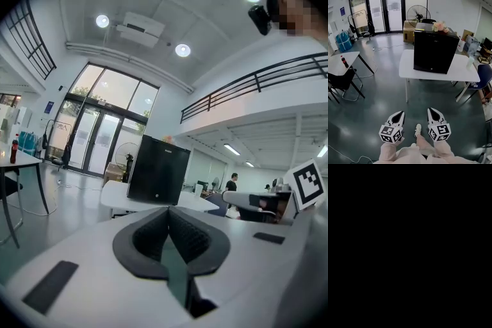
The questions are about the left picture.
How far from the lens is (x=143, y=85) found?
11.977 feet

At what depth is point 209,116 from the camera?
2.510m

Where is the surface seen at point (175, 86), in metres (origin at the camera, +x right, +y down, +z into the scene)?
(0.549, -3.791, 3.936)

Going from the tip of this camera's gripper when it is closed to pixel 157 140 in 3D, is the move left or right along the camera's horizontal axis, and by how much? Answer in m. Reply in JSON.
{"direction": "left", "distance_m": 0.065}

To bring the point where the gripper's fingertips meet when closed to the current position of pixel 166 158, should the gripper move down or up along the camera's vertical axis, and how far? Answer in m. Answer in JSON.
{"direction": "up", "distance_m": 0.093}

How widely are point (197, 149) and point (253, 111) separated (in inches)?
133.15

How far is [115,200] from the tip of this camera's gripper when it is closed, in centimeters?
63.9

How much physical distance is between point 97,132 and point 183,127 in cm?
333.5

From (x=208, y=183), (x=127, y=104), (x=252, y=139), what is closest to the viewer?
(x=252, y=139)

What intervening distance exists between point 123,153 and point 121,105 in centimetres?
197.8

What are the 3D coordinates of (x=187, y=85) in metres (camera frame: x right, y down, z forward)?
(1.073, -3.681, 3.716)

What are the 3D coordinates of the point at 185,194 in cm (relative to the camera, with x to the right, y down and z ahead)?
(30.5, 43.9, 133.2)

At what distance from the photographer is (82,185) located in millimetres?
2229

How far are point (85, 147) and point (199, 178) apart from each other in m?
5.358

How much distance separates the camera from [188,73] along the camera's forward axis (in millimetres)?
3225

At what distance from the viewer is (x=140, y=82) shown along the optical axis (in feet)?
11.770

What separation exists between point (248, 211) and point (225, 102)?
302.5cm

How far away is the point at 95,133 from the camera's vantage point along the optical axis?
10.172ft

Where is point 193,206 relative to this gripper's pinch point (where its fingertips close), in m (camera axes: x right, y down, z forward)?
(0.272, 0.374, 0.778)

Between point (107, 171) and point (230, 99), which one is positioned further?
point (107, 171)

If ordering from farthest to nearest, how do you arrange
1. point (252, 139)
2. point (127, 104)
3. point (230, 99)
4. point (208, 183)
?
point (208, 183) → point (127, 104) → point (252, 139) → point (230, 99)

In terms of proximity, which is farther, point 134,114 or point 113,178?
point 134,114

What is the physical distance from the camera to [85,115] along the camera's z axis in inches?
111.36

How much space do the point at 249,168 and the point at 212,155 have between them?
284.5 cm

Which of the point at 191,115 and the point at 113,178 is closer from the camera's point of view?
the point at 113,178

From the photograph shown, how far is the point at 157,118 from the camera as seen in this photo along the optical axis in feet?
12.649

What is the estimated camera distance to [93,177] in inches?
124.59
